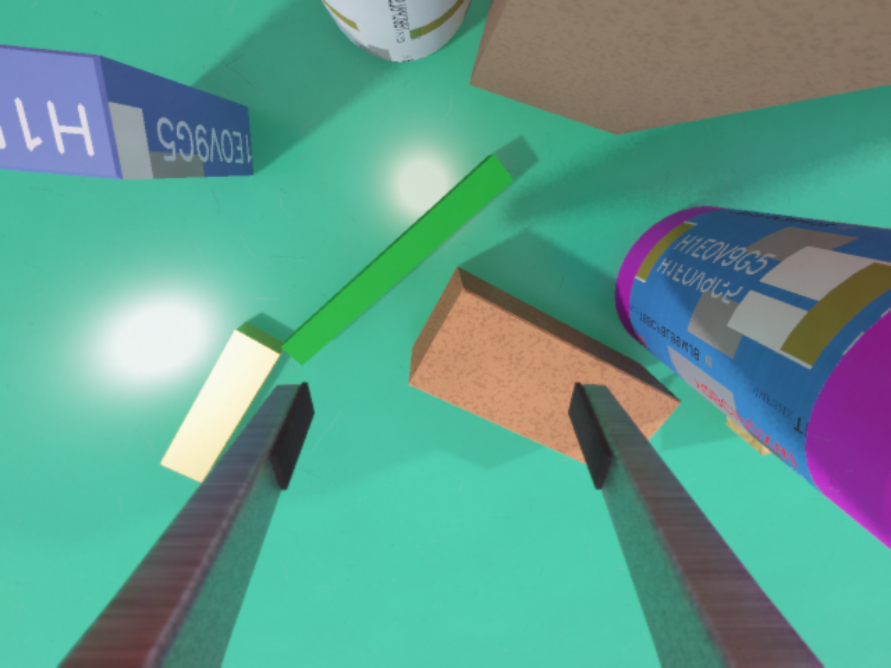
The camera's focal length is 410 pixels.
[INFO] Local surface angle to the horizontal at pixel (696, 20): 90°
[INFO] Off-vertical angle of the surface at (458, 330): 90°
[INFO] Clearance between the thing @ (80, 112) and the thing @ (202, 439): 63 mm
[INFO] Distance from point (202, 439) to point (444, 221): 154 mm
